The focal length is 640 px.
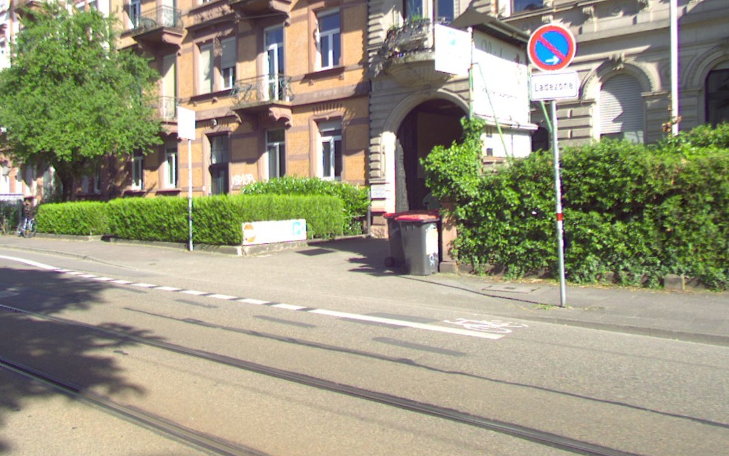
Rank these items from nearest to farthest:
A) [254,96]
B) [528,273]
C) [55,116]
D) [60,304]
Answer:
[60,304]
[528,273]
[55,116]
[254,96]

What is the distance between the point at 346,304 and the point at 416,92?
10.5 metres

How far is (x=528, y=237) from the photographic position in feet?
36.4

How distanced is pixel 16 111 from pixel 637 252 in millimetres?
20880

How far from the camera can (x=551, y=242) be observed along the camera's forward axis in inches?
428

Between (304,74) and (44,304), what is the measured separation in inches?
557

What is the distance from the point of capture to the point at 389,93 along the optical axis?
19.6 meters

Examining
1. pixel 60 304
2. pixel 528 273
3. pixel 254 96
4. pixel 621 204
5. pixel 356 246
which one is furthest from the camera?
pixel 254 96

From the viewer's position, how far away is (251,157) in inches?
920

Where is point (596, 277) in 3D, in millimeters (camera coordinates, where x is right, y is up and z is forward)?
(3511, -717, 10458)

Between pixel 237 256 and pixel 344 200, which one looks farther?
pixel 344 200

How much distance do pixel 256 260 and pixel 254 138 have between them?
8383 millimetres

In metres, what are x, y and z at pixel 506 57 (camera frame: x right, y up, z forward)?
(2.80, 3.34, 13.15)

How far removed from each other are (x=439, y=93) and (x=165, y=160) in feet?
44.5

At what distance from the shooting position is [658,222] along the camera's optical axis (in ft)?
33.0

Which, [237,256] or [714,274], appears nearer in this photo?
[714,274]

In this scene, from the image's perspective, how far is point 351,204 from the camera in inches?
788

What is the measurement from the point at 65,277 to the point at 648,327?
36.3 feet

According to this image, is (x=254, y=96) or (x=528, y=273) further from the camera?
(x=254, y=96)

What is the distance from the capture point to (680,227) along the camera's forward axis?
32.4 feet

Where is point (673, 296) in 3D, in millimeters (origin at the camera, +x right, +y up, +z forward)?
(4324, -921, 9821)

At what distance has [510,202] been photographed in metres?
11.1

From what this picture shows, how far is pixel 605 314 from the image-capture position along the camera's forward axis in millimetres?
8620
